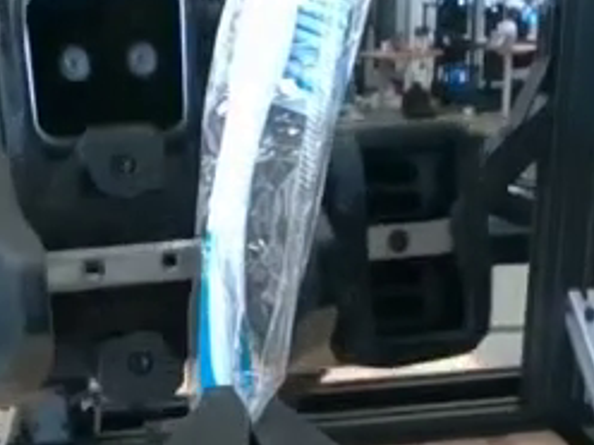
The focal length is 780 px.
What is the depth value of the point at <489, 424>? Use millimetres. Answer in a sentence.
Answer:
It's roughly 582 millimetres from the lens.
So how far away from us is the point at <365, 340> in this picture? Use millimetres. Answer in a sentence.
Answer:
Its depth is about 200 millimetres.
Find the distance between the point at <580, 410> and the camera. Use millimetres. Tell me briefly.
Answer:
577 millimetres.
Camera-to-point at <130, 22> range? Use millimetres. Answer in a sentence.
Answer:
The depth is 209 millimetres.
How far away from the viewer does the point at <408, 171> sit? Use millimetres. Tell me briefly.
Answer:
Around 221 millimetres.
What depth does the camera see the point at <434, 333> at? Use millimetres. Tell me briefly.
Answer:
About 215 millimetres.
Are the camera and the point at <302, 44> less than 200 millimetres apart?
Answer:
Yes.
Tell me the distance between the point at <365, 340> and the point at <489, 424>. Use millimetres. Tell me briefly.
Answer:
Estimated: 417 millimetres.
